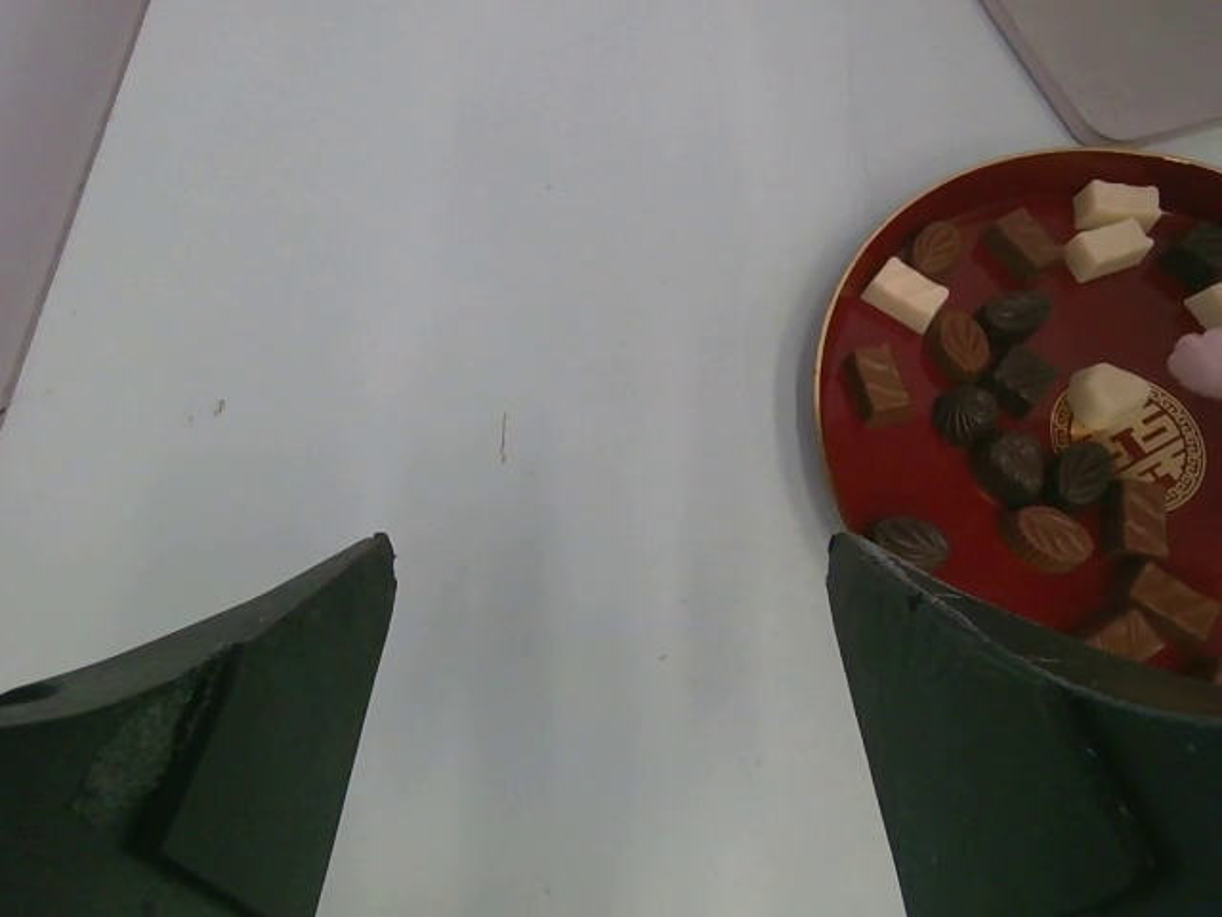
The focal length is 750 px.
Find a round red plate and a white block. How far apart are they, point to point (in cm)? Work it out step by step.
Round red plate: at (1127, 319), depth ≈ 36.6 cm
White block: at (905, 295), depth ≈ 35.7 cm
Offset across the image ≈ 11.5 cm
Depth offset = 36.6 - 35.7 = 0.9 cm
Total distance = sqrt(offset across the image^2 + depth offset^2) = sqrt(11.5^2 + 0.9^2) = 11.5 cm
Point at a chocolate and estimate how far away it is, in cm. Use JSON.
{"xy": [1135, 507], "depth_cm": 31.6}
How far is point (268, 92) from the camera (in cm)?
42.9
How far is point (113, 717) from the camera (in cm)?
6.8
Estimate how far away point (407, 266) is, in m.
0.386
